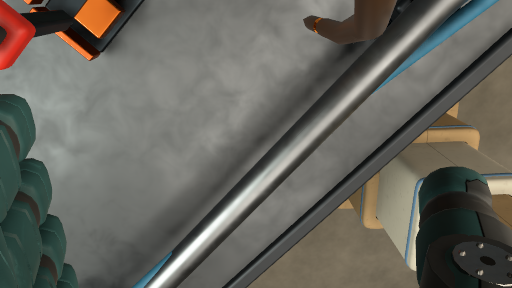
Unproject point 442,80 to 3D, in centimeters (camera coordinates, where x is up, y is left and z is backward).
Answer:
(12.0, -35.2, -70.7)

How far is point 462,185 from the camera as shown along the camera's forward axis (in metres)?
0.154

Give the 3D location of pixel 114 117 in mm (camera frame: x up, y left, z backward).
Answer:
(49, 262, -694)

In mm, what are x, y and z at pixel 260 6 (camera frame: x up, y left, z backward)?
(234, -8, -638)

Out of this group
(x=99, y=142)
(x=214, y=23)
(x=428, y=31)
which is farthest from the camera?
(x=99, y=142)

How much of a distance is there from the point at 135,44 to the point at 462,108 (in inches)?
55.77

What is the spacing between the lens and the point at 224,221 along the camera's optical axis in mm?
645

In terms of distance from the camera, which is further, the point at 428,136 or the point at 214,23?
the point at 428,136

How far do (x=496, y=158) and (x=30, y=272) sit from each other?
1.929m

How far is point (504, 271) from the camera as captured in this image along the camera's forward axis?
0.103 metres

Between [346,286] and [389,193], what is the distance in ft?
3.336

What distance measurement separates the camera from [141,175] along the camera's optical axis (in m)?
0.742

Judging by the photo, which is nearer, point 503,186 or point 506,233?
point 506,233

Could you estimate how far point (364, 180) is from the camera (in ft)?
2.474

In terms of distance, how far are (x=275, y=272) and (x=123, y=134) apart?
1.342m

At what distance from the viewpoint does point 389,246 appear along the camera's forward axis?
1816 mm

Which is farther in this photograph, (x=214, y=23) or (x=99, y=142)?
(x=99, y=142)

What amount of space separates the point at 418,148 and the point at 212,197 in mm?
628

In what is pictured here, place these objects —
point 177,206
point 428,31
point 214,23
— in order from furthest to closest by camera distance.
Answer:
point 177,206
point 214,23
point 428,31

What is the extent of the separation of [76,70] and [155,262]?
432 mm

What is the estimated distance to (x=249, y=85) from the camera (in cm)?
68.8

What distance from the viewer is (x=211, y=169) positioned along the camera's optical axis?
74.6 centimetres

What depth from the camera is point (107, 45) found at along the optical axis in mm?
636
